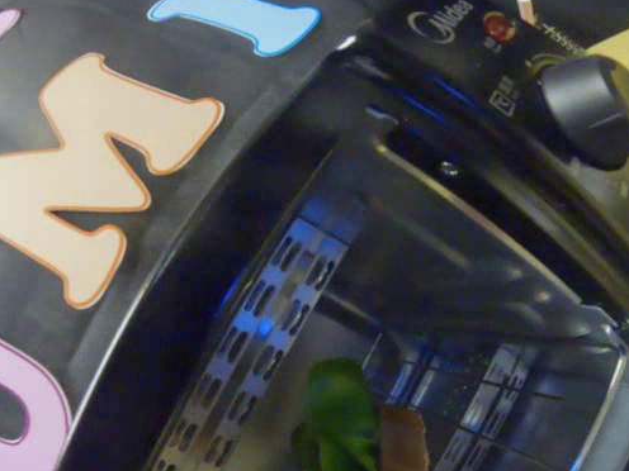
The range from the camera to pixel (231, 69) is 23 inches.
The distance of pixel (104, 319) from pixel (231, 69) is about 18 inches.
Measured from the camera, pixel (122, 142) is 21 inches away.
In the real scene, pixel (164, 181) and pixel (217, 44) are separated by 11 inches, point to point.
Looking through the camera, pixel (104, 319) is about 19 inches away.
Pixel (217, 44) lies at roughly 24 inches from the camera.
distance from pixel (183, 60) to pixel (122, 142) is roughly 7 inches
